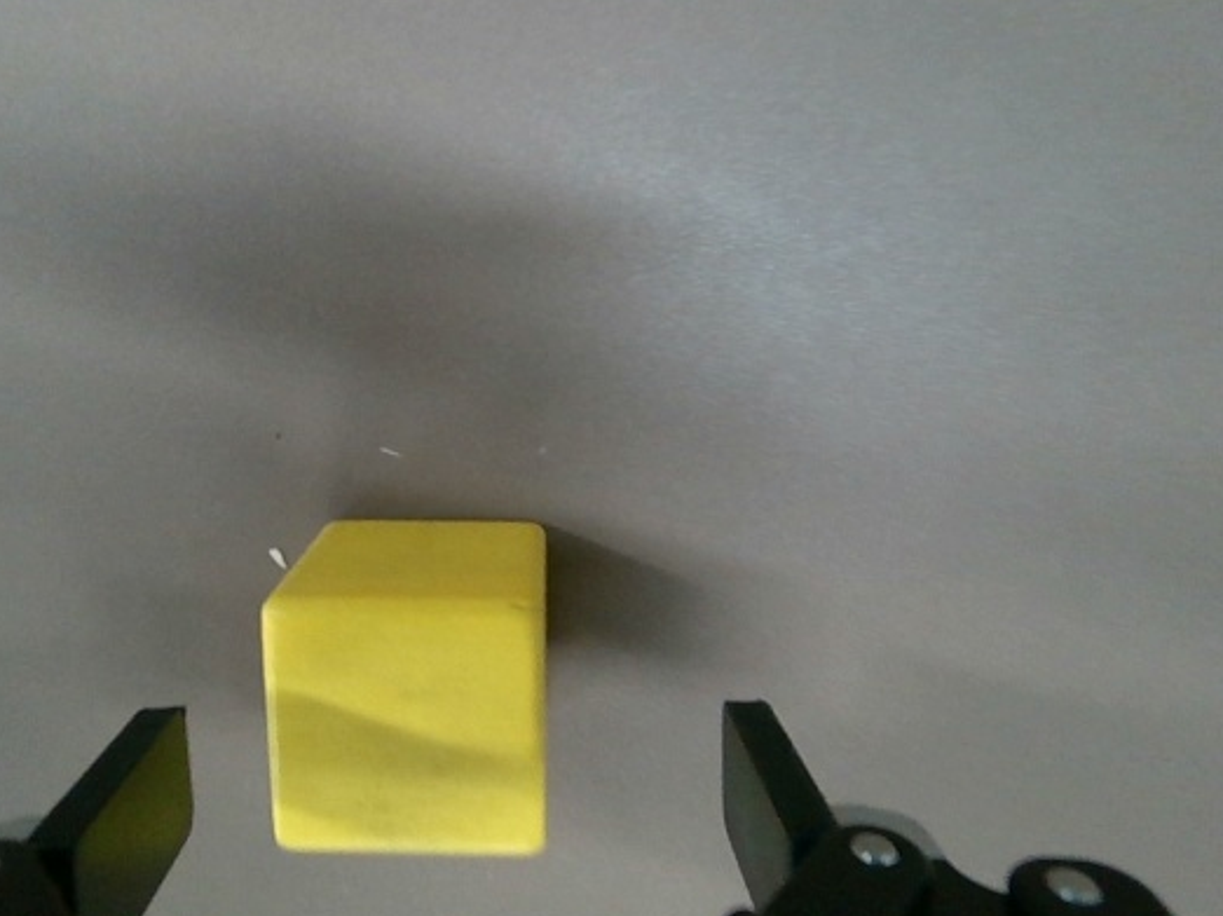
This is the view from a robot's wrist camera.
For the block, the width is 48 millimeters.
